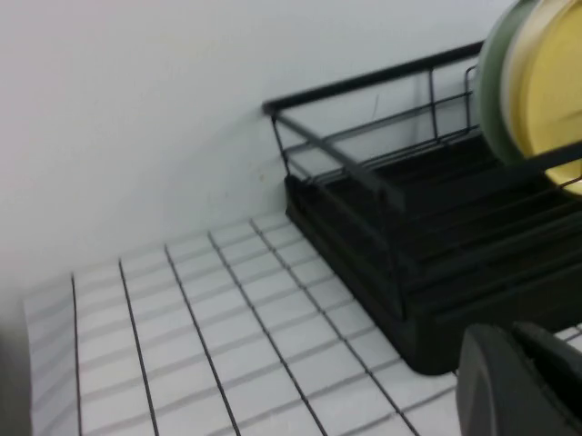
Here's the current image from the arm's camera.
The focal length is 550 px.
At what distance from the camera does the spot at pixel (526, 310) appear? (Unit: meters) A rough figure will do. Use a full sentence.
In this image, the depth of the spot at pixel (526, 310) is roughly 0.39 m.
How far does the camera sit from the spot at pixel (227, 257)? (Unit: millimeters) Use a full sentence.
Seen from the camera, the spot at pixel (227, 257) lies at a depth of 592 mm.
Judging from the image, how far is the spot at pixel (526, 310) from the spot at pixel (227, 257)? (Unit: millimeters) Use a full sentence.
Going straight from the spot at pixel (526, 310) to the spot at pixel (227, 257) covers 308 mm.
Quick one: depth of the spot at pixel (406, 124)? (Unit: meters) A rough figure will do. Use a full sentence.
Seen from the camera, the spot at pixel (406, 124) lies at a depth of 0.66 m.
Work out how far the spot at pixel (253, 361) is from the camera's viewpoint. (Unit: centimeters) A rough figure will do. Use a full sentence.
The camera sees the spot at pixel (253, 361) at a depth of 44 cm.
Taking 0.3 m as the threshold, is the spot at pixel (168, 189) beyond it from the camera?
Yes.
